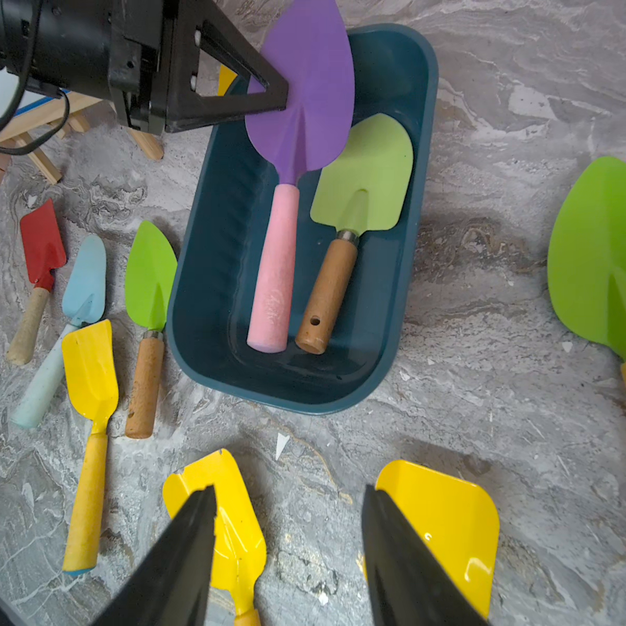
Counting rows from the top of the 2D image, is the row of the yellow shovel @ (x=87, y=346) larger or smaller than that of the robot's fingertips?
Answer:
The row number is smaller for the yellow shovel @ (x=87, y=346).
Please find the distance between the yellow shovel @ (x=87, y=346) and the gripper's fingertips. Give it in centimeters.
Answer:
approx 32.8 centimeters
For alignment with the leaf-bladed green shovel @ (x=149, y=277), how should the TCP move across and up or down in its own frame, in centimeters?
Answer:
Aligning the claw with the leaf-bladed green shovel @ (x=149, y=277) in the gripper's frame takes 14.6 centimeters to the left and 4.4 centimeters down.
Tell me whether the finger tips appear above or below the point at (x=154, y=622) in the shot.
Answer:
The finger tips appear above the point at (x=154, y=622) in the shot.
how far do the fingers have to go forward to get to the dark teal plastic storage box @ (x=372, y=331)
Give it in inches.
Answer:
That'd be 6.4 inches.
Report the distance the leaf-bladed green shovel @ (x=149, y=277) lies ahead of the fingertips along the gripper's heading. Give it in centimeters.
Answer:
The leaf-bladed green shovel @ (x=149, y=277) is 26.7 centimeters ahead.
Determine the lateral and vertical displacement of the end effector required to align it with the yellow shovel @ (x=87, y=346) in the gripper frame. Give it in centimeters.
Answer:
To line the gripper up with the yellow shovel @ (x=87, y=346) in its own frame, it should move 20.6 centimeters to the left and 10.1 centimeters down.
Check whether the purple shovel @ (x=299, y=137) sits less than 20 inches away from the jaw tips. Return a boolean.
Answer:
true
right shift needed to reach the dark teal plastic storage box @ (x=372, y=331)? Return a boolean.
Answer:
true
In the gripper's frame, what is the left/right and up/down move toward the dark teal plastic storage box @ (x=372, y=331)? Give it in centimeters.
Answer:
The alignment correction needed for the dark teal plastic storage box @ (x=372, y=331) in the tool frame is 5.8 centimeters to the right and 4.2 centimeters down.
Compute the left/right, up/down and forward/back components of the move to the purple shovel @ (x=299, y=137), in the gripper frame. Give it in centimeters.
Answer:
The hand-frame displacement from the fingertips to the purple shovel @ (x=299, y=137) is 0.3 centimeters to the right, 7.8 centimeters up and 19.4 centimeters forward.
